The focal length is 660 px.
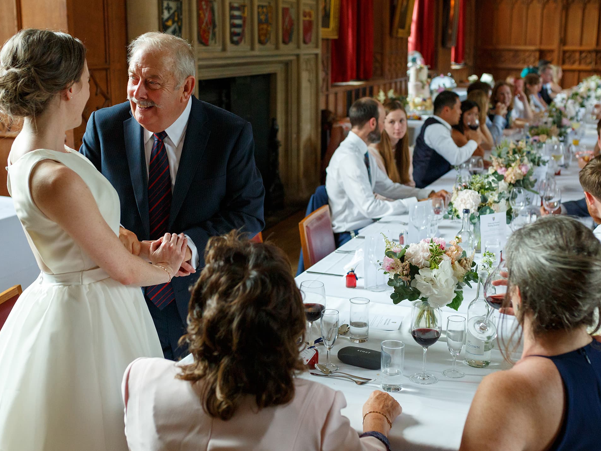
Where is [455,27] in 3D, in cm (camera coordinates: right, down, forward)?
(334, -425, 1405)

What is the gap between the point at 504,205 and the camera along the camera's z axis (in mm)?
3370

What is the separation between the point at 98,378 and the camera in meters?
1.79

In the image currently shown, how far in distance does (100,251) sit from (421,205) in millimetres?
1755

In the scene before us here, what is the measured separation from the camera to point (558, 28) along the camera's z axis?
15408 mm

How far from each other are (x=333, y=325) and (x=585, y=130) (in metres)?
7.21

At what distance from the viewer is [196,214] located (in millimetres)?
2374

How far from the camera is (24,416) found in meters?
1.76

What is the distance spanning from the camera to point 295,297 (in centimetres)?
127

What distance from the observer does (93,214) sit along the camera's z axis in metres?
1.70

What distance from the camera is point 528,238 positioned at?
1311mm

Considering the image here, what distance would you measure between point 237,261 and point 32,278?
2823 millimetres

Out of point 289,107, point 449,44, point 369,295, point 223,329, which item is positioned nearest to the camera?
point 223,329

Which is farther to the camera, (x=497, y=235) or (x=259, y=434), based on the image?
(x=497, y=235)

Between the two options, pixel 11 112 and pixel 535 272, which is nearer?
pixel 535 272

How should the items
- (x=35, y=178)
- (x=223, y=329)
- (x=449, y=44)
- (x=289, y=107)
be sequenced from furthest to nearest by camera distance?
1. (x=449, y=44)
2. (x=289, y=107)
3. (x=35, y=178)
4. (x=223, y=329)

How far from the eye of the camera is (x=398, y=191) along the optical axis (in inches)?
180

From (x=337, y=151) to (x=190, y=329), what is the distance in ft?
9.90

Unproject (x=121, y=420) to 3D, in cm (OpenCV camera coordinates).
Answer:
(-49, 53, 182)

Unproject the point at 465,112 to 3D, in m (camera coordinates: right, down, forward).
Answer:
(1.54, -1.06, 6.12)

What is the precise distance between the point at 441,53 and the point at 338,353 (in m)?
12.8

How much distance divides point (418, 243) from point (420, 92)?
869 centimetres

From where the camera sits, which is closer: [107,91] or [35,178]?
[35,178]
